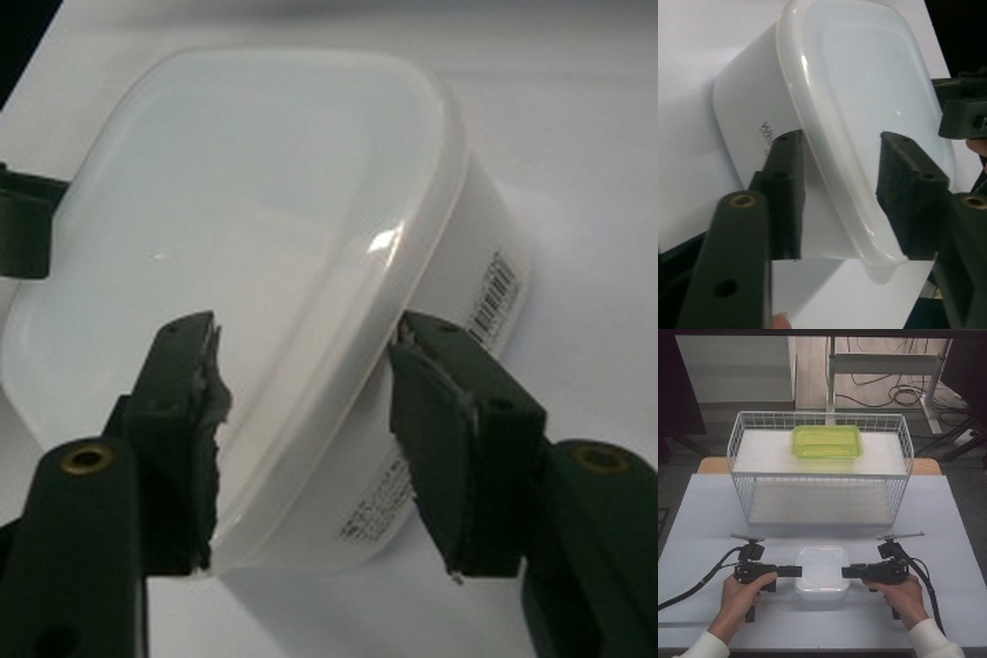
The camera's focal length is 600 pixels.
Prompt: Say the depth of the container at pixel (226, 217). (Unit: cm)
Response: 13.6

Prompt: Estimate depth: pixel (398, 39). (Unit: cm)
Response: 21.6

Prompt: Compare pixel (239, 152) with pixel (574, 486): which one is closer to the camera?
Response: pixel (574, 486)

